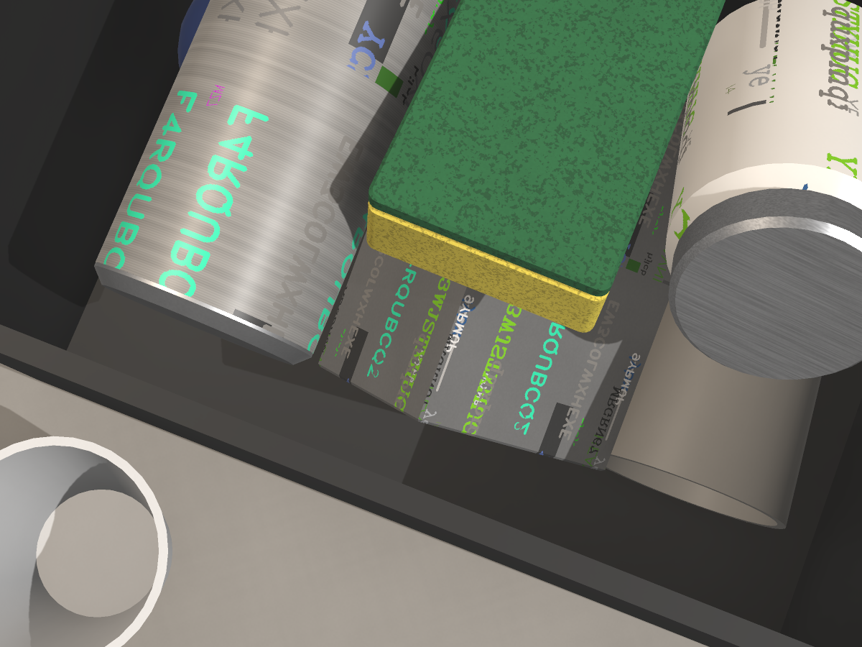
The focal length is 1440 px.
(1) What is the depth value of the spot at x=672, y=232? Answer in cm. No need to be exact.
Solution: 40
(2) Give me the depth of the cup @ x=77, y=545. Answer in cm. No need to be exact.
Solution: 53
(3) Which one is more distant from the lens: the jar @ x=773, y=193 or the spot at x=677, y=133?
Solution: spot at x=677, y=133
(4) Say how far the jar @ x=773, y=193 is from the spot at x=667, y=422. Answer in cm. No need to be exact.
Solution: 12
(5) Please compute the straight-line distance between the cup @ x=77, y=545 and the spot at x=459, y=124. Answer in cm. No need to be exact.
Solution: 25
